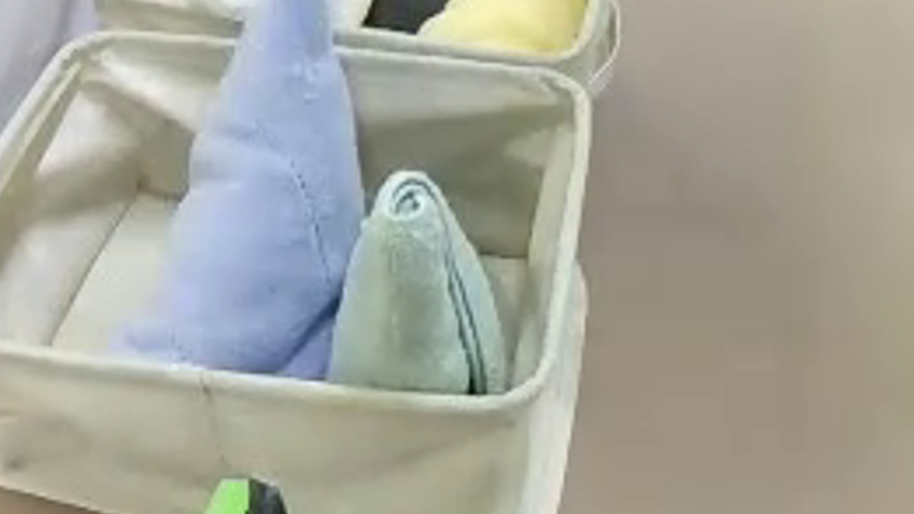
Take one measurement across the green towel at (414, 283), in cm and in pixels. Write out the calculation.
Real size ≈ 5.5 cm
Edge pixels: (348, 283), (488, 283)
Apparent size = 488 - 348 = 140 px
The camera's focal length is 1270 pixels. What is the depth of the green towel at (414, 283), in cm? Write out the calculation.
Distance = focal length · real size / apparent size = 1270 · 5.5 / 140 = 49.9 cm
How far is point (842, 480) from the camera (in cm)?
63.4
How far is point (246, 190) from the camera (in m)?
0.546
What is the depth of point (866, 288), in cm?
74.3
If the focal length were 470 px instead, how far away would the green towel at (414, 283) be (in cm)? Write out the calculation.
Distance = focal length · real size / apparent size = 470 · 5.5 / 140 = 18.5 cm
